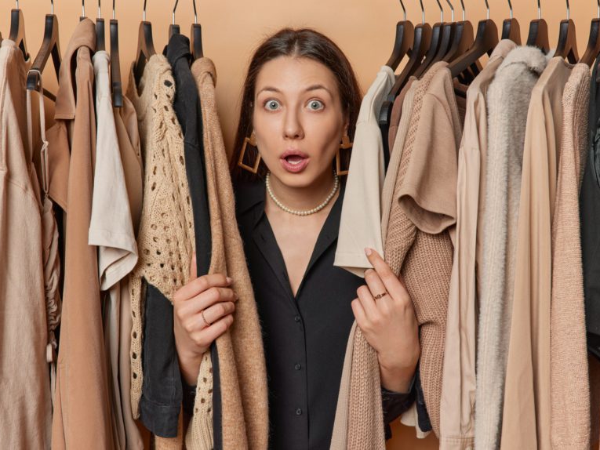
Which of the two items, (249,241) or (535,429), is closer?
(535,429)

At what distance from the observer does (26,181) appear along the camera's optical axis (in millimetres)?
1212

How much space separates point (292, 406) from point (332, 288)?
26 cm

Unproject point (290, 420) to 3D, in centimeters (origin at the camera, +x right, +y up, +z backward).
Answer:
(-2, -41, -146)

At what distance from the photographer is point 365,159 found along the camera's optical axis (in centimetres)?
128

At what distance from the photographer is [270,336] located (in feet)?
4.89

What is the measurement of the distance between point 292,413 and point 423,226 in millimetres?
508

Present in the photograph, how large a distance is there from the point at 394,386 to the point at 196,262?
17.5 inches

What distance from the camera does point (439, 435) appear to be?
121 centimetres

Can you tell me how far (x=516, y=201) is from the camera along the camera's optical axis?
1.20 meters

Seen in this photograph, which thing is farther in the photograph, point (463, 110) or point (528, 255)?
point (463, 110)

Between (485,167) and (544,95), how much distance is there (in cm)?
15

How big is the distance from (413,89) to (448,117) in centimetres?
9

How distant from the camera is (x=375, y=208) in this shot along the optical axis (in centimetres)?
126

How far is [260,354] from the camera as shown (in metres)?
1.33

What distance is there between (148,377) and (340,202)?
0.55 metres

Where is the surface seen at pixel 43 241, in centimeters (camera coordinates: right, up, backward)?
(-46, -3, -127)

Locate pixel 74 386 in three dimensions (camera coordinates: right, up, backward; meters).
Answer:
(-0.38, -0.28, -1.19)

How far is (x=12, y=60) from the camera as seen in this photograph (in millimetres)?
1236

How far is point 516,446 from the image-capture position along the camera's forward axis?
1.11 metres
